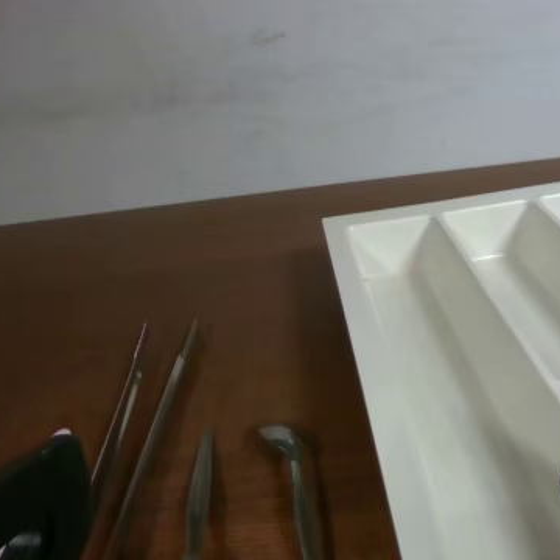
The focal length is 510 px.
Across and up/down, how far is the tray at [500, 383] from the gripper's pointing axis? 10.3 cm to the right / 11.7 cm down
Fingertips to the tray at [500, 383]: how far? 23.4 cm
